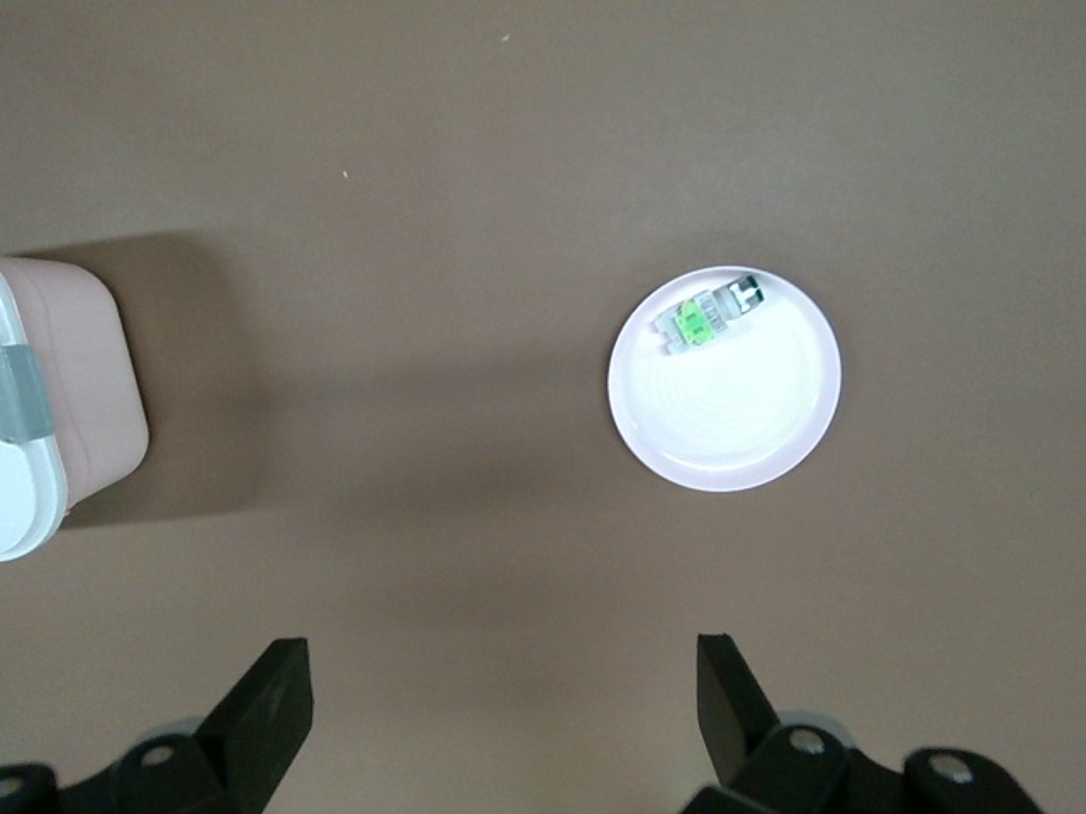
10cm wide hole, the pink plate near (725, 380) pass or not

no

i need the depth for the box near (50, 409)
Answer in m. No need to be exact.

around 0.47m

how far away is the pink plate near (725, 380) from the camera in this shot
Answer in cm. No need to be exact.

around 54cm

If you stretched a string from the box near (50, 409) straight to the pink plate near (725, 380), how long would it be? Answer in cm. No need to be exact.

around 51cm

